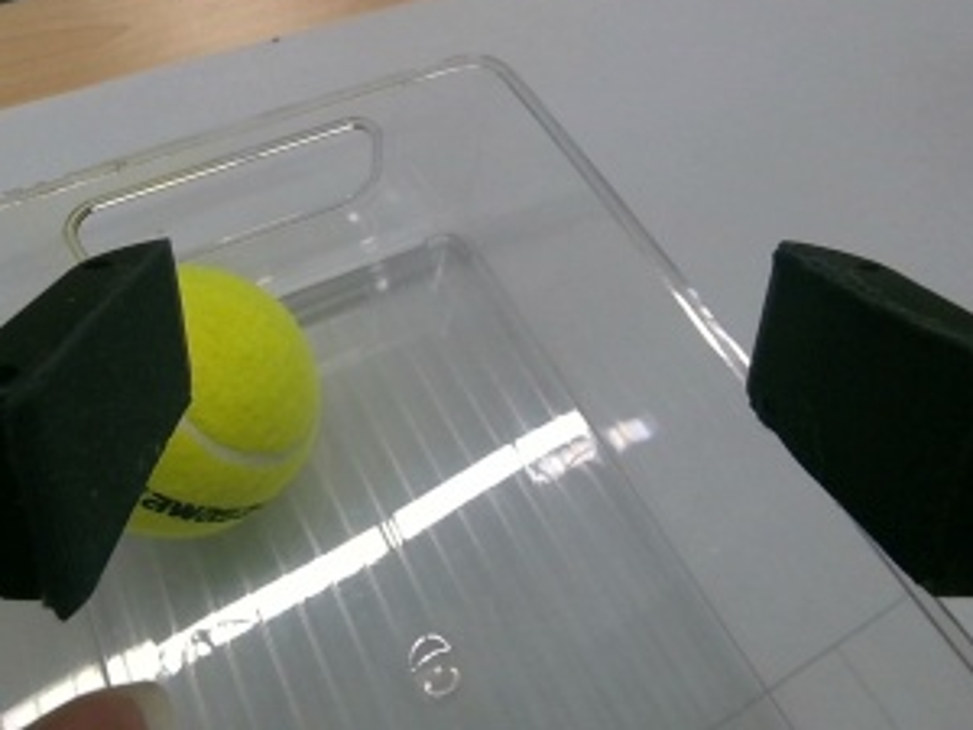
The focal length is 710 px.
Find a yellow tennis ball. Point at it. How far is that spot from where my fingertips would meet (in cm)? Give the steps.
Where the fingertips would meet: pixel (456, 310), depth ≈ 10.8 cm
Yellow tennis ball: pixel (241, 387), depth ≈ 15.6 cm
Ahead = object depth − fingertip depth = 15.6 − 10.8 = 4.8 cm
Right of the fingertips ≈ -4.5 cm
Down from the fingertips ≈ 1.5 cm
Straight-line distance = √(ahead² + right² + down²) = √(4.8² + (-4.5)² + 1.5²) = 6.7 cm
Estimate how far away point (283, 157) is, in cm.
26.8
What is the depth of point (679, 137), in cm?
28.8
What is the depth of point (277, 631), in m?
0.18
